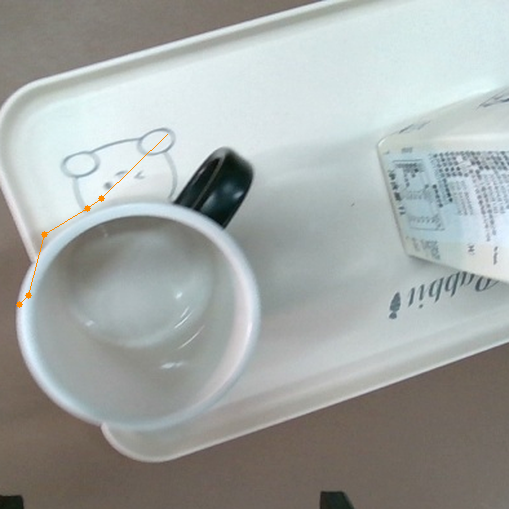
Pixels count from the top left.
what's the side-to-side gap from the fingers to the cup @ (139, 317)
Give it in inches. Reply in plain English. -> Estimate: 1.1 in left.
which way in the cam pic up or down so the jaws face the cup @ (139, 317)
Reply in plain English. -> Up from the camera's view.
